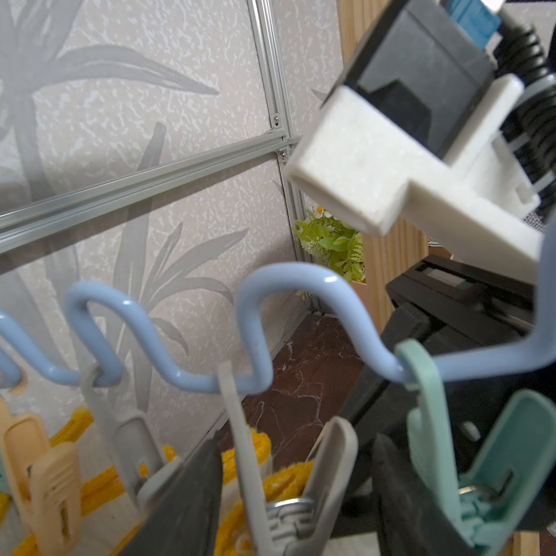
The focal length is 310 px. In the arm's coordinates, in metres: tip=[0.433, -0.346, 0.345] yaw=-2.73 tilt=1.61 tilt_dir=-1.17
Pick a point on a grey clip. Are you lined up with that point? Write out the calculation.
Grey clip: pixel (287, 504)
Where the gripper would land if lowered vertically: (296, 452)
Error right in the image ≈ -0.006 m
Error up in the image ≈ -0.006 m
Image right, in the arm's axes = (cos(yaw), sin(yaw)) = (cos(-2.73), sin(-2.73)) = (-0.916, -0.400)
Image up, in the arm's axes = (-sin(yaw), cos(yaw)) = (0.400, -0.916)
Move = error right × image right + error up × image up = -0.006 × (-0.916, -0.400) + (-0.006) × (0.400, -0.916) = (0.003, 0.008) m
Target = tip + move = (0.433, -0.346) + (0.003, 0.008) = (0.436, -0.338) m
Length of the move = √(0.003² + 0.008²) = 0.009 m
Lined up (within 0.02 m)? 0.009 < 0.02, so yes
